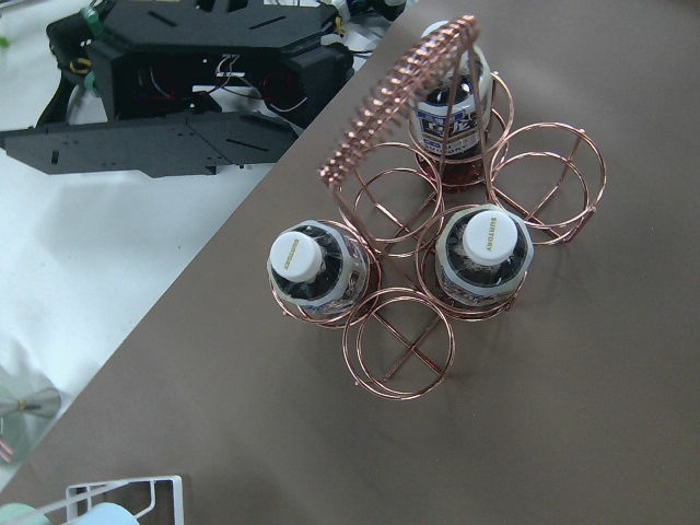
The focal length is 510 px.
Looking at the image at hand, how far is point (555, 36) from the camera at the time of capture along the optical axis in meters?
0.559

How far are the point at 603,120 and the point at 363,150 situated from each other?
14.44 inches

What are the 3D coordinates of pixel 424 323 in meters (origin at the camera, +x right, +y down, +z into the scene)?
(0.074, 0.058, 0.509)

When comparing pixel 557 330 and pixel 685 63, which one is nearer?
pixel 557 330

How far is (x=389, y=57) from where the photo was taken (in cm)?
58.4

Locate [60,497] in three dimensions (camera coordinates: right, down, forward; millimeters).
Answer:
(-301, 240, 525)

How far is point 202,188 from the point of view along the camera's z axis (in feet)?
2.683

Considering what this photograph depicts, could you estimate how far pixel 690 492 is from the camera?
44.0 cm

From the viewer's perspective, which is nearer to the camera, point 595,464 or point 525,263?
point 525,263

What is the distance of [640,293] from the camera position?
485 mm

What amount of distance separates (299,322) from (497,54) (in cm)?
36.7

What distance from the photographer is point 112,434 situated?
53.1 cm

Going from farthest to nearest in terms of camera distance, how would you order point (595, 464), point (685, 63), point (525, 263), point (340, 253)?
1. point (685, 63)
2. point (595, 464)
3. point (340, 253)
4. point (525, 263)

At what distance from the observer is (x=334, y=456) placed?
49.4 cm

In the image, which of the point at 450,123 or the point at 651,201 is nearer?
the point at 450,123

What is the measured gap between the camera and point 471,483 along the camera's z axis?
0.470 metres

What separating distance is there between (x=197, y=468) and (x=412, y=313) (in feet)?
0.876

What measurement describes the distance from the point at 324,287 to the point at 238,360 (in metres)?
0.191

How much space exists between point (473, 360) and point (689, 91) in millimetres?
359

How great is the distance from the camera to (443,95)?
393 mm

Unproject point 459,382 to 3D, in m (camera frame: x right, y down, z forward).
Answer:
(0.106, 0.113, 0.492)

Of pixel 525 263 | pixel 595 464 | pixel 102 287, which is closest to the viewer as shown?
pixel 525 263

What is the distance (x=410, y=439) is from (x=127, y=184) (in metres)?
0.630
